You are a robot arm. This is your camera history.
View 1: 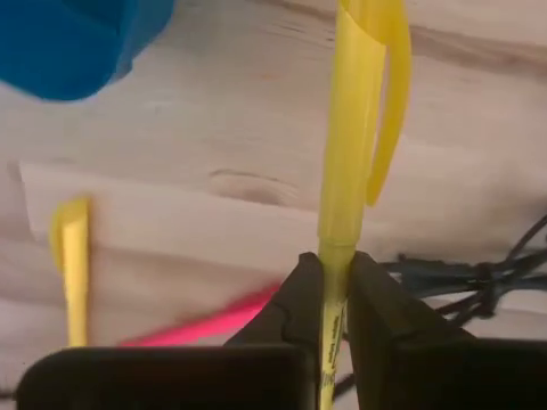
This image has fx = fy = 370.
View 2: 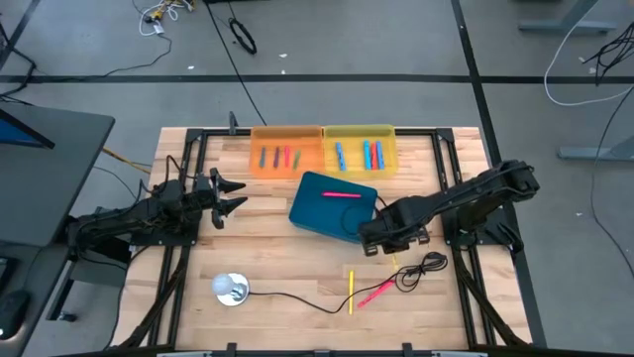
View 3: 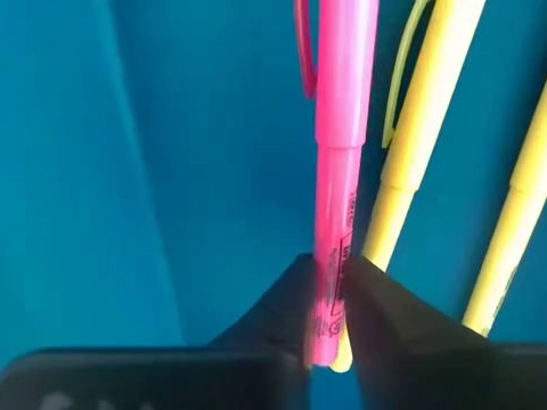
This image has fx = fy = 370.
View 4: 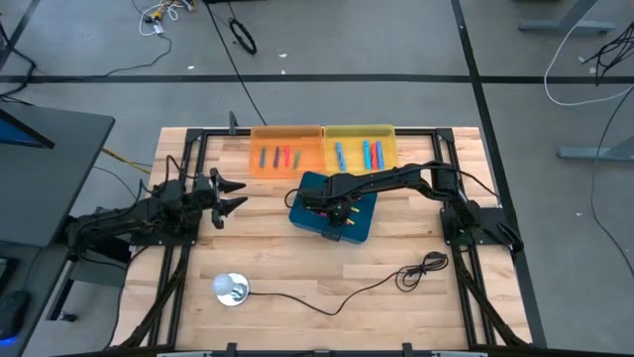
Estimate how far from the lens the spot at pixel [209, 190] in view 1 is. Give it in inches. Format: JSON {"value_in": 7.4}
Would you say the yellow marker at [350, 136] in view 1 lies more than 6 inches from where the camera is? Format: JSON {"value": false}
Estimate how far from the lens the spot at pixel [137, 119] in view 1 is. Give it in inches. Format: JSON {"value_in": 6.8}
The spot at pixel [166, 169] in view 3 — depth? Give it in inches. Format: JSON {"value_in": 4.7}
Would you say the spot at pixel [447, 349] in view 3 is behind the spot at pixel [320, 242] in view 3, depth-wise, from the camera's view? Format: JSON {"value": false}
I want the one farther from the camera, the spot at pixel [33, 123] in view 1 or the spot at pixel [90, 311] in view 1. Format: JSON {"value": "spot at pixel [90, 311] in view 1"}
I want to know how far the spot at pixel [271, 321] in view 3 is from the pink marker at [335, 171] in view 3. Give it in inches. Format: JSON {"value_in": 1.5}
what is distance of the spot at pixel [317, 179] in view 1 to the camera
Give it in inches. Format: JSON {"value_in": 7.2}
